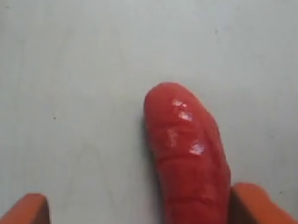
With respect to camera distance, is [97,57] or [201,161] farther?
[97,57]

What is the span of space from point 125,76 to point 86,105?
2.2 cm

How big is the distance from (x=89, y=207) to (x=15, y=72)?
0.227ft

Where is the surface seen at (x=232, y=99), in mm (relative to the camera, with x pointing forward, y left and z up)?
(196, -37, 6)

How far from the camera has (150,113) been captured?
177mm

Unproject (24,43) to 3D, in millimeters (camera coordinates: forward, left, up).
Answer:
(197, 57, 31)

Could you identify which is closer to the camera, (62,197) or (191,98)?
(62,197)

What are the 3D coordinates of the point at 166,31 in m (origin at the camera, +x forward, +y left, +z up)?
(0.199, -0.008, 0.037)

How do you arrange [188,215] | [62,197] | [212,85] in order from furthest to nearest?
1. [212,85]
2. [188,215]
3. [62,197]

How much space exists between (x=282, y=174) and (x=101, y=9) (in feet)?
0.360

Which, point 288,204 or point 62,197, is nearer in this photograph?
point 62,197

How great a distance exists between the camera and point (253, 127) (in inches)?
7.65

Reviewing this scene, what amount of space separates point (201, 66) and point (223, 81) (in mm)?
12

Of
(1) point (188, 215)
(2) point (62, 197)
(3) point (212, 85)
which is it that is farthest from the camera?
(3) point (212, 85)

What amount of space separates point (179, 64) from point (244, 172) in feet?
0.183

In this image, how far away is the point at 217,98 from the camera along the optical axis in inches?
7.69

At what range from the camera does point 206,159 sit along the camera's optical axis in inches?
6.57

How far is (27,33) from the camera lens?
19.7 cm

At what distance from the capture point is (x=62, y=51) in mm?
197

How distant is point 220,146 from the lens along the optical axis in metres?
0.172

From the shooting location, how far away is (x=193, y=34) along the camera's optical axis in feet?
0.654

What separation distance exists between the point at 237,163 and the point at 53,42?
0.098 meters

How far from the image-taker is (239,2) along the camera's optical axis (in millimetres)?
202
